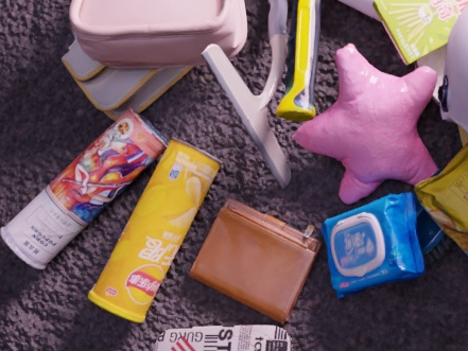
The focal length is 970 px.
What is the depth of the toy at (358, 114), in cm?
113.4
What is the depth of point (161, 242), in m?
1.12
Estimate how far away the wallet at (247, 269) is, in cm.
115.2
